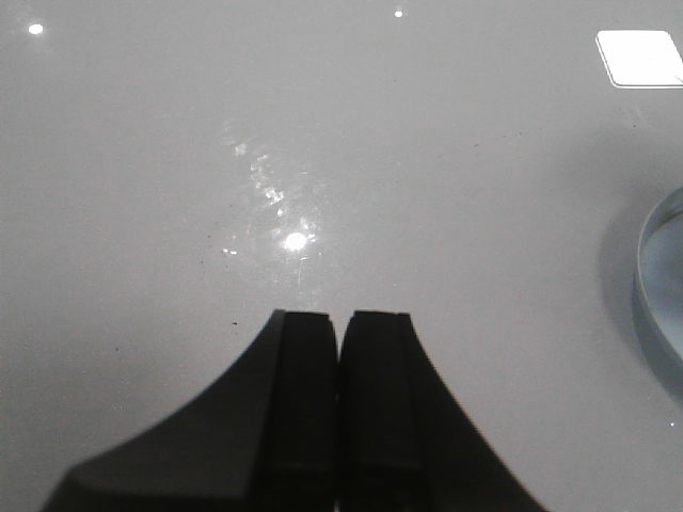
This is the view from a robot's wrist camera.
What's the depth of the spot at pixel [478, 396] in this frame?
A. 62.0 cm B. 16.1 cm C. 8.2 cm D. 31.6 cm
D
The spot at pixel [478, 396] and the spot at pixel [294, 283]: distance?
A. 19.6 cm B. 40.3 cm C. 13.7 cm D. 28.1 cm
C
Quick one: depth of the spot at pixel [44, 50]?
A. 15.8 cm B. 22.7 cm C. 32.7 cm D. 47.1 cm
D
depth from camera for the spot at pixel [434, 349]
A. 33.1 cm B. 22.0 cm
A
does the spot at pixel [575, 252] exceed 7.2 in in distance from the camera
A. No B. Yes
B
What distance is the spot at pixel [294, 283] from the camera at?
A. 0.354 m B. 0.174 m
A
